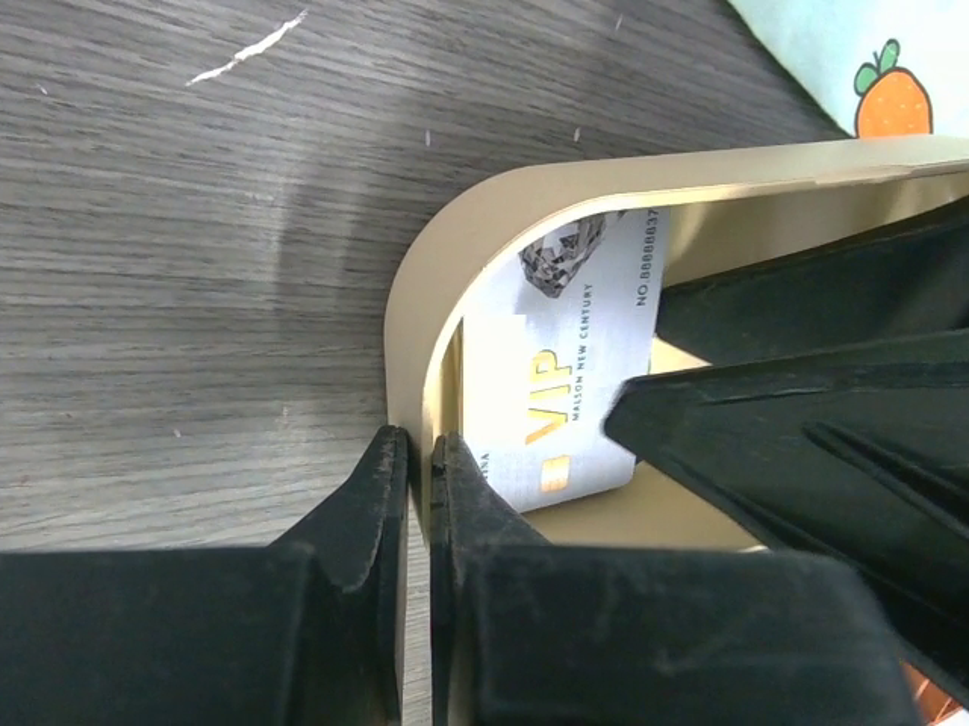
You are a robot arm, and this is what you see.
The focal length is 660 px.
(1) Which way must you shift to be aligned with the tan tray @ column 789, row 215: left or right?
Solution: It's right for the tan tray.
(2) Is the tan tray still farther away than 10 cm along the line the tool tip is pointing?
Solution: No.
